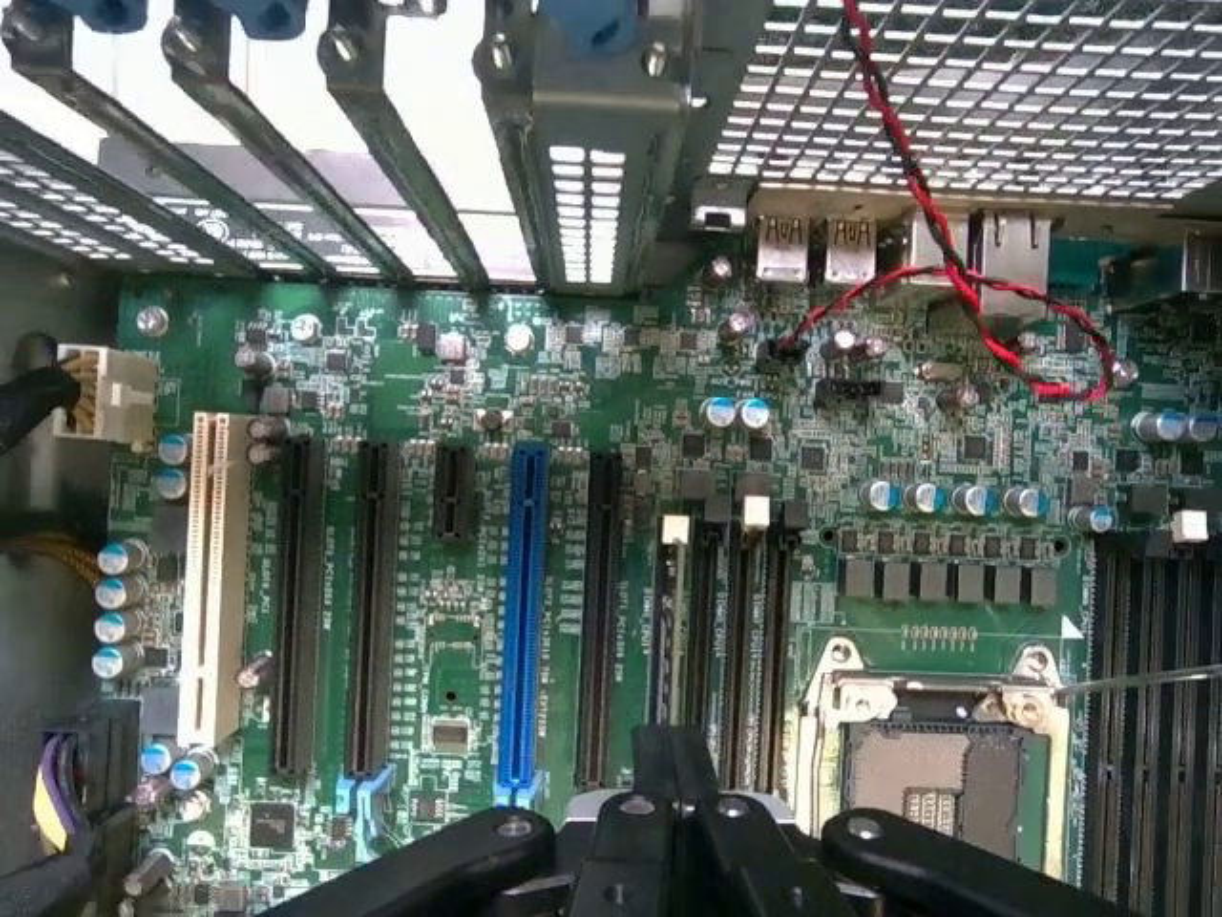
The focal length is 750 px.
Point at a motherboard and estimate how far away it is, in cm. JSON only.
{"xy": [443, 539], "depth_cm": 19.8}
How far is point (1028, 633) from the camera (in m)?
0.211
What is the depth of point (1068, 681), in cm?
21.2
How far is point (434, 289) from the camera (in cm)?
20.8
